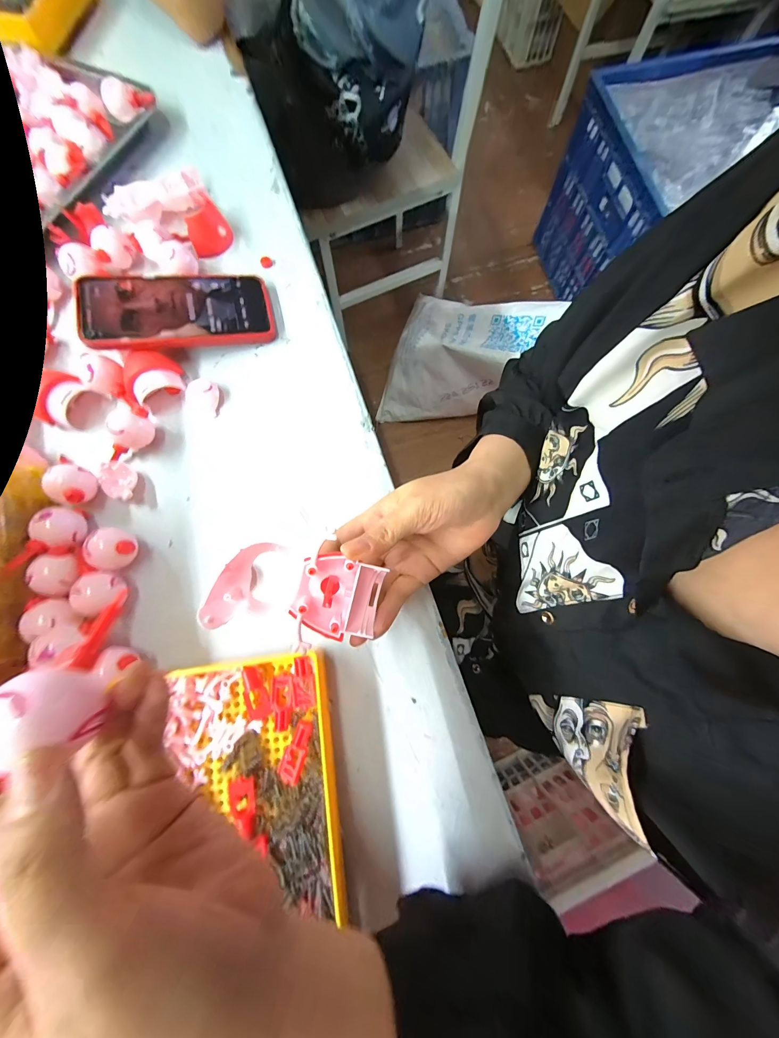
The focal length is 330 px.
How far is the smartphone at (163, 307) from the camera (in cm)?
31.9
